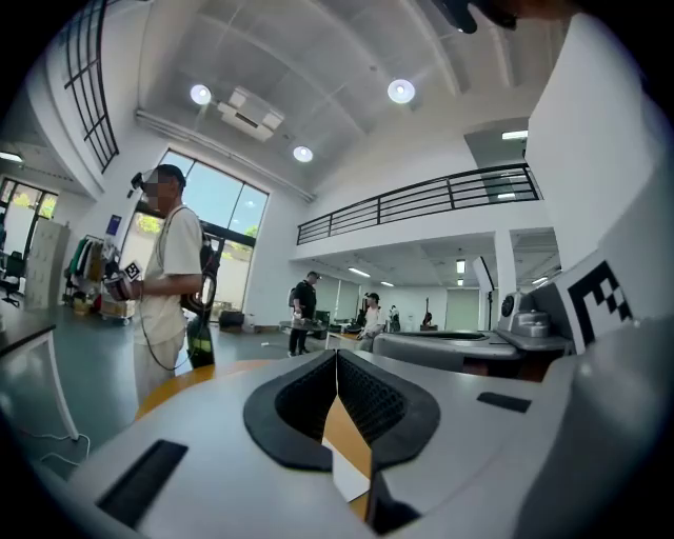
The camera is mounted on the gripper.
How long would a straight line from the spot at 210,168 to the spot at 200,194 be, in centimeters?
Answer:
roughly 87cm
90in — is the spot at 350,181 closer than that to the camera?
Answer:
nope
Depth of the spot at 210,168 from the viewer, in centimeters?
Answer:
roughly 338cm
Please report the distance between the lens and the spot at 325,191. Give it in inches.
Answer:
roughly 189in
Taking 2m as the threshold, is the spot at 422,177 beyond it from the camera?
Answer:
yep
